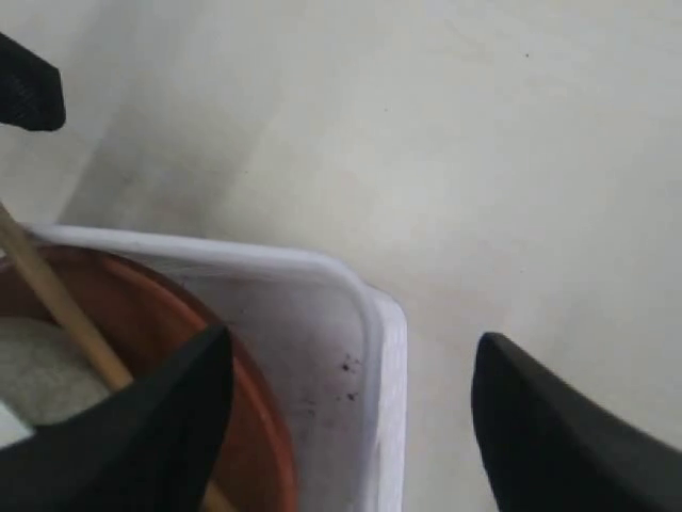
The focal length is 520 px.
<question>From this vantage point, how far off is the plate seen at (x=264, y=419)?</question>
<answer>15.7 cm</answer>
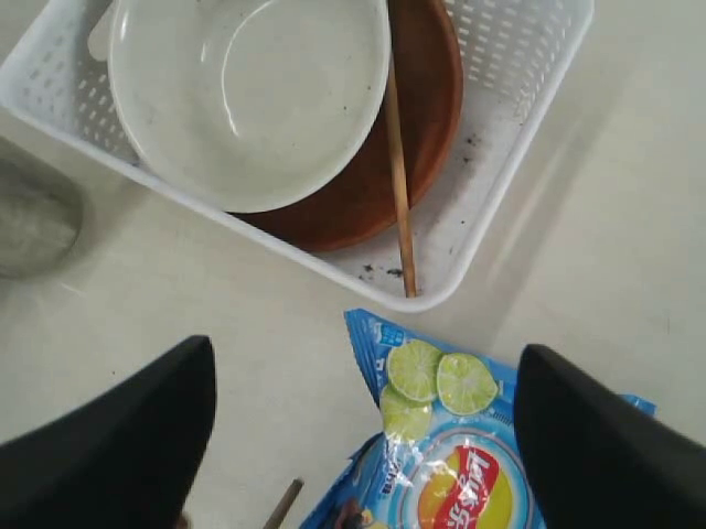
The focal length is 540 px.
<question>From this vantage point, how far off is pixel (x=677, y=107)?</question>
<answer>28.2 cm</answer>
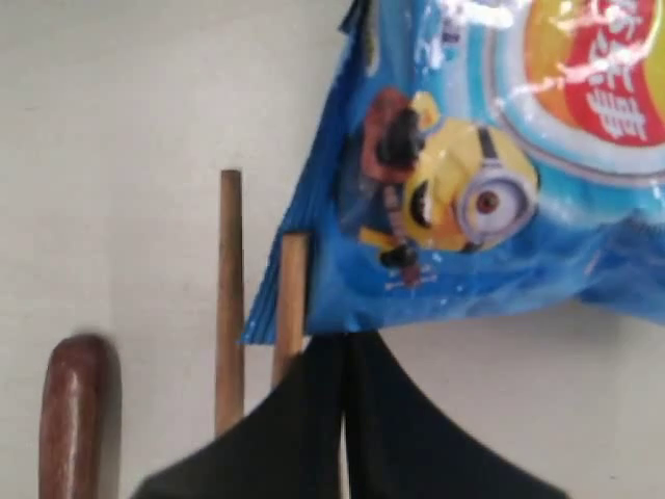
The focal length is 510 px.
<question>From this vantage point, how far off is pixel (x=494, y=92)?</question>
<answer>7.4 cm</answer>
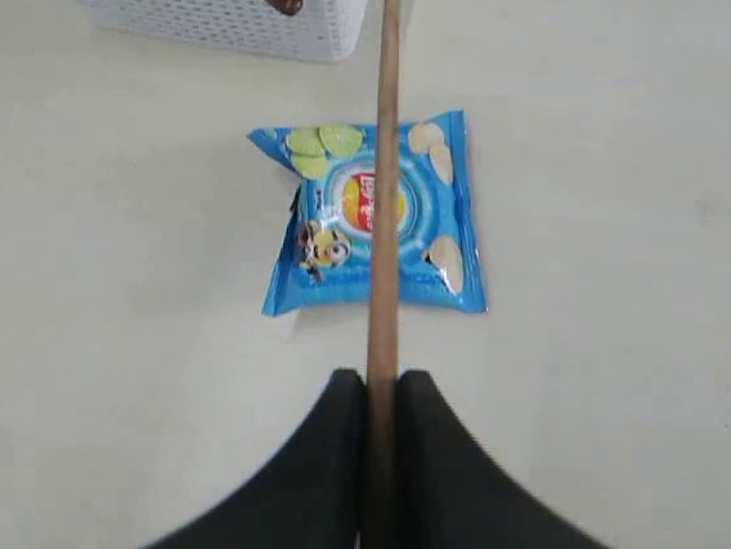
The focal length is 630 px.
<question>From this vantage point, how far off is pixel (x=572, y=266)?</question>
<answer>39.4 cm</answer>
